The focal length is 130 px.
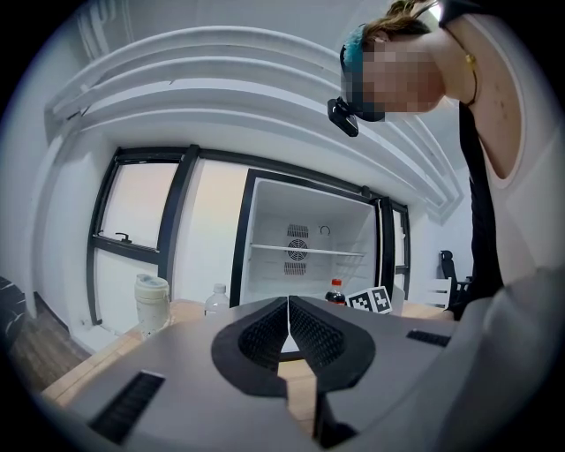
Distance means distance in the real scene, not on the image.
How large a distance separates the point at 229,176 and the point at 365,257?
106.7 cm

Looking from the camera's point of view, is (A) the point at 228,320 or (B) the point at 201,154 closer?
(A) the point at 228,320

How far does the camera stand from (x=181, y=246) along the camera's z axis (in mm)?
810

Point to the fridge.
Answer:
[309, 247]

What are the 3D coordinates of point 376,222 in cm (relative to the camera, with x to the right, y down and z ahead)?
(29.2, -1.8, 37.5)

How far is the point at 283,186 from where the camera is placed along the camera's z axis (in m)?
0.32

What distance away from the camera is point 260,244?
48.0 cm

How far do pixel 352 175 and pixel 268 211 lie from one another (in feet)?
3.48

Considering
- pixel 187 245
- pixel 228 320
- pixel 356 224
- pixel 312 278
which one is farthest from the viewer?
pixel 187 245

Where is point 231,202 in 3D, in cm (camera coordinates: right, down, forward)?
(-40.3, -19.2, 96.6)

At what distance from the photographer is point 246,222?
10.92 inches

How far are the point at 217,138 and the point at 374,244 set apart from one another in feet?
3.74

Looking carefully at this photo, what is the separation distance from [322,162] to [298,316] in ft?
3.83

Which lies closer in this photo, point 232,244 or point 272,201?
point 272,201

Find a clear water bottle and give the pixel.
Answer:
[217,300]

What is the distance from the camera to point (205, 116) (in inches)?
26.64

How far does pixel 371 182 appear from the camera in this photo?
119.1 centimetres

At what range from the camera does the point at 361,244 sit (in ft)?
1.36

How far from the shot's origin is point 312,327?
0.247 feet
